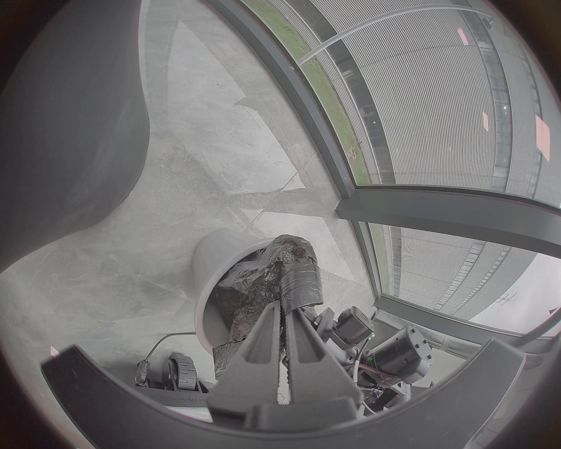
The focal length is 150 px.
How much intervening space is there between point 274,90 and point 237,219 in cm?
45.5

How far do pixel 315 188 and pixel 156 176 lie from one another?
521 mm

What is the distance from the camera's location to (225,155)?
1.198 ft

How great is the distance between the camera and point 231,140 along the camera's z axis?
0.366 m

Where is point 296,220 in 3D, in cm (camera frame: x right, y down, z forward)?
(5.7, -1.6, 54.5)

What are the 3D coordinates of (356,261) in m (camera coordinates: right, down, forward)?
(0.506, 0.240, 0.925)

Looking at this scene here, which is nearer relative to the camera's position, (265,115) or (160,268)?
(160,268)

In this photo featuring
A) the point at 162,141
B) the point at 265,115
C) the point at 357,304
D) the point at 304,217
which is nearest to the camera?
the point at 162,141

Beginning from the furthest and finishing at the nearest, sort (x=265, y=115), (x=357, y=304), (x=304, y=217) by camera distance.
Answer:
(x=357, y=304), (x=304, y=217), (x=265, y=115)

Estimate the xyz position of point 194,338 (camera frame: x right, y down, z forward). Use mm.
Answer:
(-268, 353, 365)

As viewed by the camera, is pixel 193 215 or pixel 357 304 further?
pixel 357 304

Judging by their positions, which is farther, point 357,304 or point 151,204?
point 357,304

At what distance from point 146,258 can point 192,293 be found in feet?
0.505

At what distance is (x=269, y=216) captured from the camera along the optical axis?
1.561ft

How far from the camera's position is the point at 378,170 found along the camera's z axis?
546 mm

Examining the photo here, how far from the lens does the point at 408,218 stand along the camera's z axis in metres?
0.439

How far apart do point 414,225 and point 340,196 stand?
1.153 ft

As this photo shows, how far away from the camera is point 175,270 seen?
12.87 inches

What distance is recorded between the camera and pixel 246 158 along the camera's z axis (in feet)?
1.317

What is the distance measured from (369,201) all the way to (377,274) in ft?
3.002

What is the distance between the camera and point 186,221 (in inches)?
13.13

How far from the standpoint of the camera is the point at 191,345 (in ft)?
1.179

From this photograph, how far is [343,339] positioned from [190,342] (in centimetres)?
47.6
